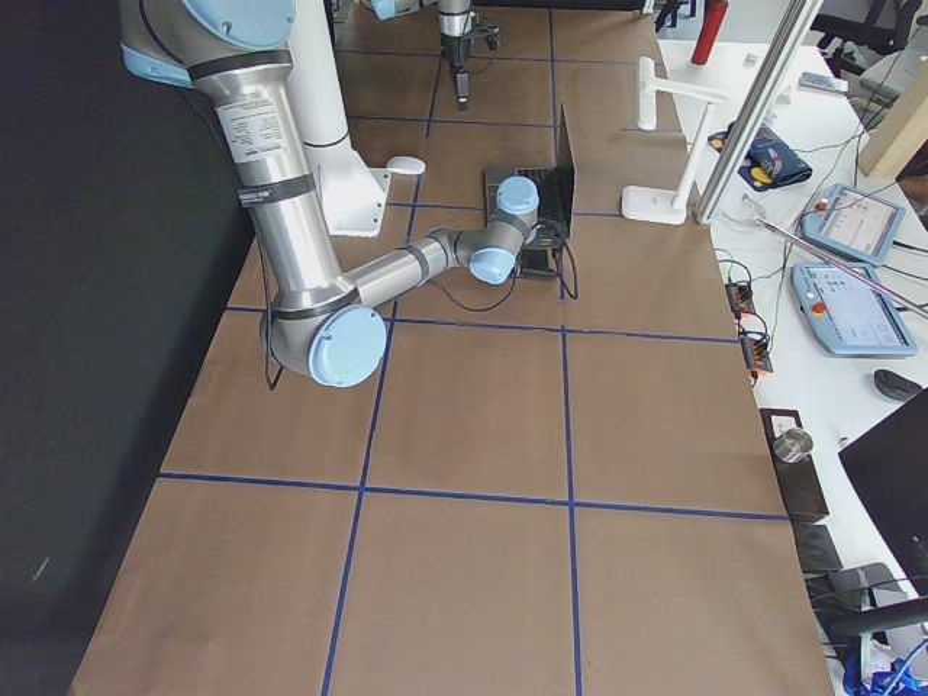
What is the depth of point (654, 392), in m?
1.150
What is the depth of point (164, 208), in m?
1.130
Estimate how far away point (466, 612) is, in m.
0.902
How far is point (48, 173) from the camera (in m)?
0.799
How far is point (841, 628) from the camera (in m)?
0.957
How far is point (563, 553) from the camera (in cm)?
95.7
